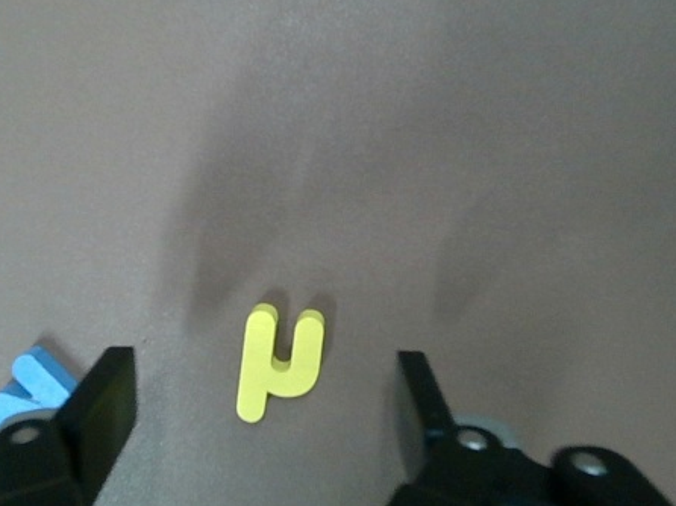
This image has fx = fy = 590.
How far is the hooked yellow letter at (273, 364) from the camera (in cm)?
17.2
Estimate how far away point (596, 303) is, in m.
0.174
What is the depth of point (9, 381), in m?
0.184
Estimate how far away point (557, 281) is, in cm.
17.4
